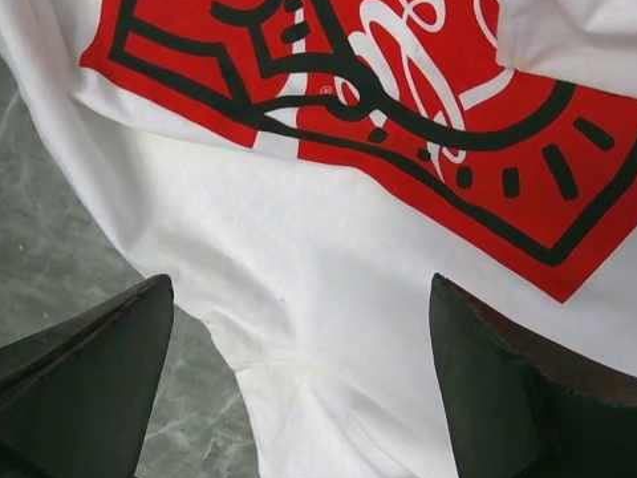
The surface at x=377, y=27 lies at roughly 21.1 cm from the camera.
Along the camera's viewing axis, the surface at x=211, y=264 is 26.9 cm out.
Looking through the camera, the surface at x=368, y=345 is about 25.5 cm away.
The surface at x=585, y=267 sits 21.1 cm from the camera.
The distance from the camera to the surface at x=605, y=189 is 19.8 cm.
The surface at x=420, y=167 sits 21.7 cm from the camera.
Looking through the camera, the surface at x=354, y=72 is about 21.6 cm away.
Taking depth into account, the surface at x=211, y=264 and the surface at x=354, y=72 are 12.1 cm apart.
